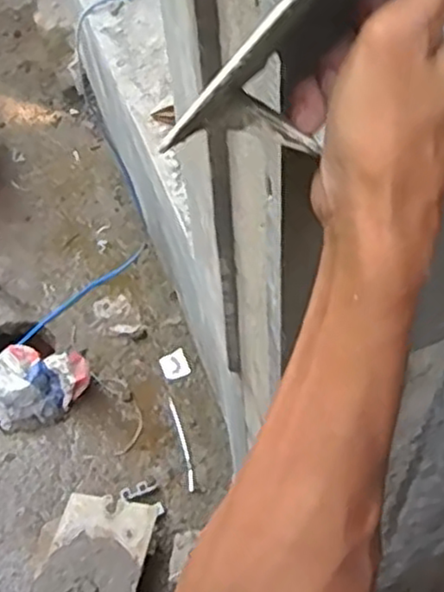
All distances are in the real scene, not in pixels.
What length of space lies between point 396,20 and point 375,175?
0.174ft

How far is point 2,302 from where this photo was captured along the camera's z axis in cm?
197.3

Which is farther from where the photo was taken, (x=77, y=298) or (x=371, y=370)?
(x=77, y=298)

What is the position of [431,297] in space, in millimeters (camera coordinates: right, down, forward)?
(170, 1, 562)

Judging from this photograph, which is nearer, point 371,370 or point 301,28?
point 371,370

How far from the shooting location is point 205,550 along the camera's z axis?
0.317 m

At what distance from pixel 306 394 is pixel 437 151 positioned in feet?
0.362

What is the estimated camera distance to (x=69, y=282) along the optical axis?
2017mm

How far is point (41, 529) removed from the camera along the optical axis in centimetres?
148.8

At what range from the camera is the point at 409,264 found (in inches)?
10.15

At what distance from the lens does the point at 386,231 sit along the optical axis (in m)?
0.253

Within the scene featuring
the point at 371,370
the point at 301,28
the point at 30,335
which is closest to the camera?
the point at 371,370

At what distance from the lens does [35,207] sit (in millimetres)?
2241

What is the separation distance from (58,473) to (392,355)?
148.4cm

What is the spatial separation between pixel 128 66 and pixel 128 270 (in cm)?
90.7

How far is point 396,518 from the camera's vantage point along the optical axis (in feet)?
3.159

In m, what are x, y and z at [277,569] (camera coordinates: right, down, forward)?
(0.023, 0.115, 0.291)

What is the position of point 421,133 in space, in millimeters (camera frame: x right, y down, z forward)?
(71, -57, 244)

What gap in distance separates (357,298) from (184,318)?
62.91 inches

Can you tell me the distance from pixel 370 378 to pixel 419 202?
0.070 meters

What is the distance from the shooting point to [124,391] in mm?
1772

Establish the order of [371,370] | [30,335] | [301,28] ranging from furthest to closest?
[30,335]
[301,28]
[371,370]
